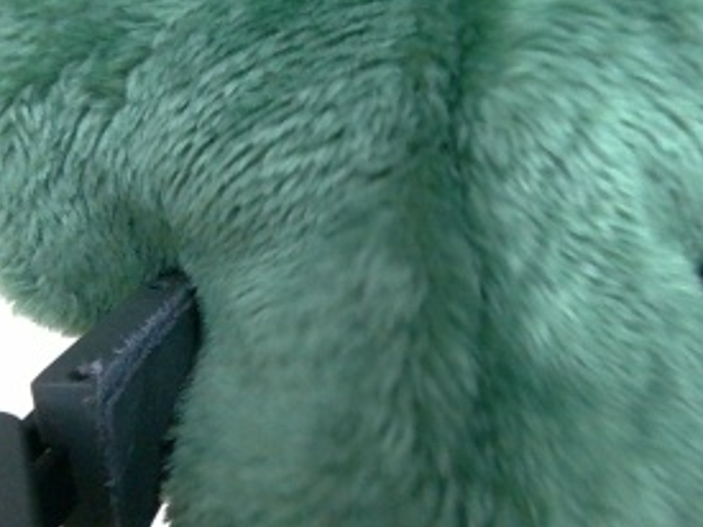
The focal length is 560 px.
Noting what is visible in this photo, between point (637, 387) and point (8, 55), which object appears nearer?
point (637, 387)

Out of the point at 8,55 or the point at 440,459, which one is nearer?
the point at 440,459

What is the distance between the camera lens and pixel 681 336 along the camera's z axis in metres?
0.07

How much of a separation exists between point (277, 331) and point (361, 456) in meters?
0.02

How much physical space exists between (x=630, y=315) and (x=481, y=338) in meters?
0.02

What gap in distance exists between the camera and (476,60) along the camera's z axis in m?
0.07

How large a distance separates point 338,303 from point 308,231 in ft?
0.04

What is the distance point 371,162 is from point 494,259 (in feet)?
0.07

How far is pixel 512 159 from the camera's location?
0.07 metres

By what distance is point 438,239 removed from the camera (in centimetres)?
7.0

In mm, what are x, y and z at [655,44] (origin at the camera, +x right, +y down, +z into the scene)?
(42, -30, 74)

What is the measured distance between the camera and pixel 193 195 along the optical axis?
82mm

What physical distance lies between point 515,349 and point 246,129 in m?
0.05

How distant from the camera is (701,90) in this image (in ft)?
0.25

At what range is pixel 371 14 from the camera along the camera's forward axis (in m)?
0.07

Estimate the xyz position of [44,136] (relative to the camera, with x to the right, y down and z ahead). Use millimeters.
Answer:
(-47, -19, 88)

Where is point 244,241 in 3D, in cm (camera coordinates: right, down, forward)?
(-1.5, -0.3, 8.1)

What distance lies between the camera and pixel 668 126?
7.4cm

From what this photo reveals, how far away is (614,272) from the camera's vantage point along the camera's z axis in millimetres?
69

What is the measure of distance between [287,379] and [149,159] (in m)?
0.04
